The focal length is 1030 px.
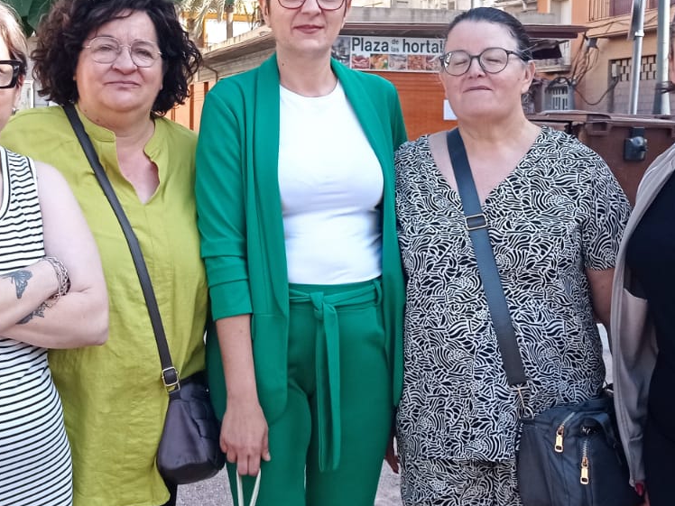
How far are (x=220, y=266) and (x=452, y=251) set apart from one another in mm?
573

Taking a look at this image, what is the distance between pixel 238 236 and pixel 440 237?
0.50 meters

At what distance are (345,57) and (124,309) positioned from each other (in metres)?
10.3

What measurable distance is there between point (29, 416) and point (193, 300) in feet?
1.68

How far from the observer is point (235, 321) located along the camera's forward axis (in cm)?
247

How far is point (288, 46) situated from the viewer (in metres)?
2.62

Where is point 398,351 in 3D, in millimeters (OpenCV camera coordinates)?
(152, 245, 2640)

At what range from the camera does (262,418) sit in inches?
98.5

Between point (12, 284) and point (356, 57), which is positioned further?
point (356, 57)

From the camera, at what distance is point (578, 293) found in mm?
2592

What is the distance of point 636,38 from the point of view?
943 cm

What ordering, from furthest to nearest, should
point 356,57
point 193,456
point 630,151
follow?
point 356,57 → point 630,151 → point 193,456

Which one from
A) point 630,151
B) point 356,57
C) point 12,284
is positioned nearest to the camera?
point 12,284

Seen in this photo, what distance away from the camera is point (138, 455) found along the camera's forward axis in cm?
245

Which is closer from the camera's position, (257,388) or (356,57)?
(257,388)

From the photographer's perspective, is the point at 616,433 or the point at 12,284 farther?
the point at 616,433

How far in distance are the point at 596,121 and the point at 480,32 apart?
6204 millimetres

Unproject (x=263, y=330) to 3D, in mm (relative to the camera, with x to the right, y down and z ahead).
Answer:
(-180, 184, 2483)

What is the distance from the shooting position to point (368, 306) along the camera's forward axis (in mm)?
2584

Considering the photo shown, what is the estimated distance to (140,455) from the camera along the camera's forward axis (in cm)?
245

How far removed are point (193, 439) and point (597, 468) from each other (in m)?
0.95

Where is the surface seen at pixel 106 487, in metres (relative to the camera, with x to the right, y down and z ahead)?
(-0.54, 0.54, 2.42)

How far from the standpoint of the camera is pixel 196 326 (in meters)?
2.56
